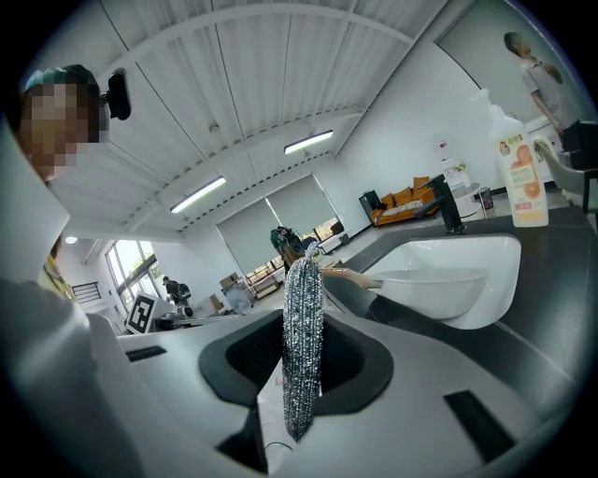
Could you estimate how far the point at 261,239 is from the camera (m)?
3.99 m
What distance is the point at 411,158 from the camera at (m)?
2.20 m
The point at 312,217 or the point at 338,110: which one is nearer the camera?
The point at 338,110
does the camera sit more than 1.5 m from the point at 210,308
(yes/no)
Yes
